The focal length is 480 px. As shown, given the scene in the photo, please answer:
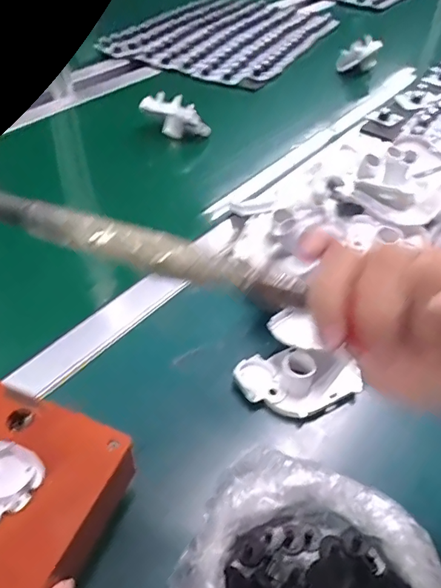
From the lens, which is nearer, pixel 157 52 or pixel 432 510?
pixel 432 510

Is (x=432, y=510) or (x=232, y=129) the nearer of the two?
(x=432, y=510)

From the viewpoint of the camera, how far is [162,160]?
0.972 m

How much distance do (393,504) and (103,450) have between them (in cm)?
20.7

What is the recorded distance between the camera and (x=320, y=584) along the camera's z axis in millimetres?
313

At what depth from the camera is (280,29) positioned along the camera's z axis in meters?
1.016

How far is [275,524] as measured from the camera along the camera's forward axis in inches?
13.55

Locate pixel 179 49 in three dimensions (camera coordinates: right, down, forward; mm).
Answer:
(-78, -462, 915)

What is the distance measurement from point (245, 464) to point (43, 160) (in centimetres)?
79.0

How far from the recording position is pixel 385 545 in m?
0.324

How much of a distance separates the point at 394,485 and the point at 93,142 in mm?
809

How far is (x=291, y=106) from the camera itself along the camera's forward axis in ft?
3.043

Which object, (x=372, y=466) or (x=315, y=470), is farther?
(x=372, y=466)

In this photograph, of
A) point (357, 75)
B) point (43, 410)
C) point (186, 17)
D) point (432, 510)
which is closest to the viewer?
point (43, 410)

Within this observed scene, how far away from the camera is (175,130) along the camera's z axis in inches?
28.16

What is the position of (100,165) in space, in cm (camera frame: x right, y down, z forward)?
(-24.1, -25.9, 96.6)

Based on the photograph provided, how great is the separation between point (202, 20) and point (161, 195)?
1.213 ft

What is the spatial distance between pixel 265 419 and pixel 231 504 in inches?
4.27

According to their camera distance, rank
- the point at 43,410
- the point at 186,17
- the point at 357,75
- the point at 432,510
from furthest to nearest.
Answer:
the point at 186,17, the point at 357,75, the point at 432,510, the point at 43,410

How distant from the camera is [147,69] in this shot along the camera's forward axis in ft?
2.961

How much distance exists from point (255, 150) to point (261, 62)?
15.6cm

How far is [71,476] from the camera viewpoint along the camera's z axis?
0.978ft

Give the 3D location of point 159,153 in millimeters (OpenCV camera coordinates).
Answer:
(-122, -281, 961)
